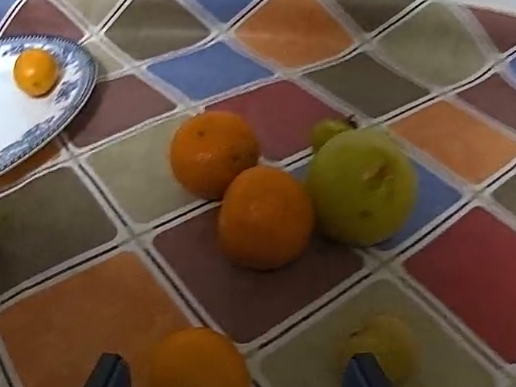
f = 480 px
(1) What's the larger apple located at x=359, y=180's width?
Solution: 0.043 m.
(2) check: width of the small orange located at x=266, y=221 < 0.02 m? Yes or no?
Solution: No.
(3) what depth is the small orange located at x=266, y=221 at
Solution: 0.174 m.
